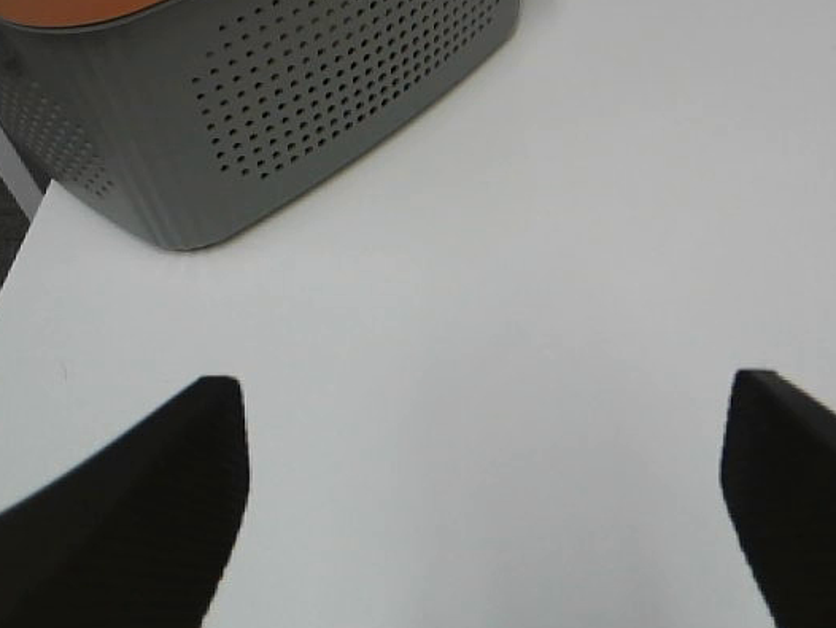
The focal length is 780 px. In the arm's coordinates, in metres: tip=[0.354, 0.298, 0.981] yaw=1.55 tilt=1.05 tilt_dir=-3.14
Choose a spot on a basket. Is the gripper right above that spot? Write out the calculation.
Basket: at (328, 51)
Spot straight below the gripper: below the picture
Error right in the picture ≈ -0.088 m
Error up in the picture ≈ 0.299 m
Picture right, in the arm's axes = (cos(yaw), sin(yaw)) = (cos(1.55), sin(1.55)) = (0.021, 1.000)
Picture up, in the arm's axes = (-sin(yaw), cos(yaw)) = (-1.000, 0.021)
Move = error right · picture right + error up · picture up = -0.088 · (0.021, 1.000) + 0.299 · (-1.000, 0.021) = (-0.301, -0.082) m
New position = tip + move = (0.354, 0.298) + (-0.301, -0.082) = (0.053, 0.216) m
Length of the move = √((-0.301)² + (-0.082)²) = 0.312 m
Lined up (within 0.02 m)? 0.312 ≥ 0.02, so no
